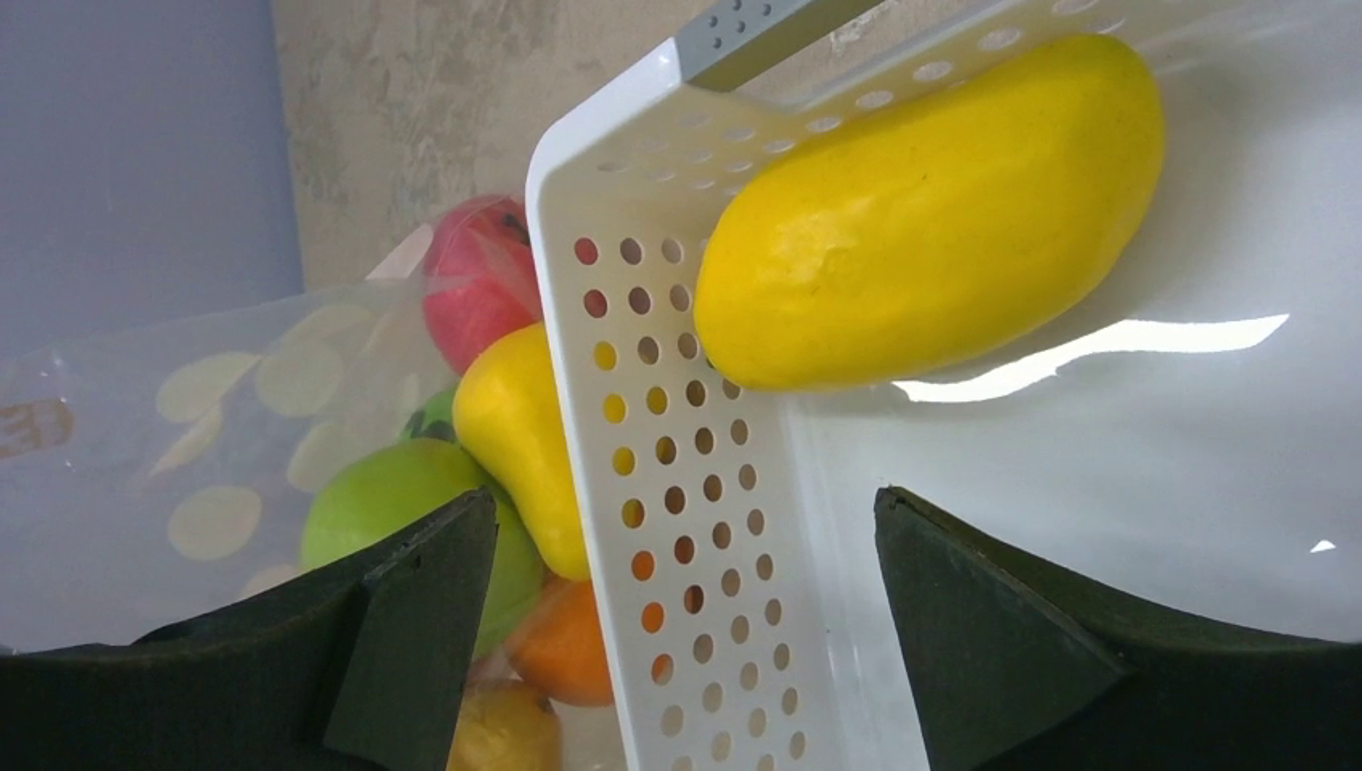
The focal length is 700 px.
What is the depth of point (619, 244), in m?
0.204
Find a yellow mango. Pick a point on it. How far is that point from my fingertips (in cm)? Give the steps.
Where the fingertips would meet: pixel (685, 519), depth ≈ 14.8 cm
Yellow mango: pixel (932, 217), depth ≈ 14.9 cm
Forward = object depth − fingertip depth = 14.9 − 14.8 = 0.1 cm
Right of the fingertips ≈ 5.3 cm
Down from the fingertips ≈ -6.4 cm
Distance = √(forward² + right² + down²) = √(0.1² + 5.3² + (-6.4)²) = 8.3 cm
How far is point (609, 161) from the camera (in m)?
0.182
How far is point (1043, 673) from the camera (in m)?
0.080
